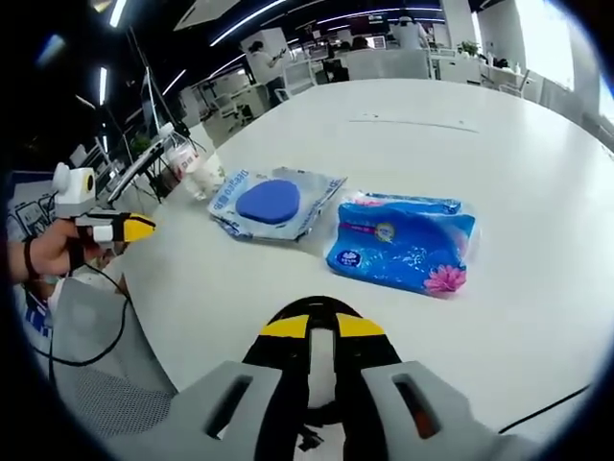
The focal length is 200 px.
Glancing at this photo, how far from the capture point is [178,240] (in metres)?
0.305

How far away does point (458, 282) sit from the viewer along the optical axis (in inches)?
5.05

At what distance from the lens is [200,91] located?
364.3 centimetres

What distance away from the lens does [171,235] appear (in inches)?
12.88

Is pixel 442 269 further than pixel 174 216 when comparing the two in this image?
No

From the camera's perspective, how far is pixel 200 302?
0.204 m

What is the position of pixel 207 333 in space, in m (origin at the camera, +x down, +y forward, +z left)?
(0.118, 0.173, 0.117)

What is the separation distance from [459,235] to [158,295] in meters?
0.392

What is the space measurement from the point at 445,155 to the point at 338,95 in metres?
0.560

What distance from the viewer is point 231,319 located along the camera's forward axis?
18.0cm

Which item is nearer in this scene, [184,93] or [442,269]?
[442,269]

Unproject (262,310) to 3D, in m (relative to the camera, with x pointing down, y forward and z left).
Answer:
(0.083, 0.179, 0.052)

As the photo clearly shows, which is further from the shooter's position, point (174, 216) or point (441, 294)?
point (174, 216)

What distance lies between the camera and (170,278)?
0.813 ft

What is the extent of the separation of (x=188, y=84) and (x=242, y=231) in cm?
560.9

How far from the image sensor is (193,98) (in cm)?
363.7

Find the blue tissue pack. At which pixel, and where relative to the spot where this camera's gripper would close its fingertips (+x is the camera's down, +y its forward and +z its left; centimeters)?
(403, 245), offset (-3.6, 4.8, -7.0)

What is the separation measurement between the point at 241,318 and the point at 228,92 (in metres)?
5.285
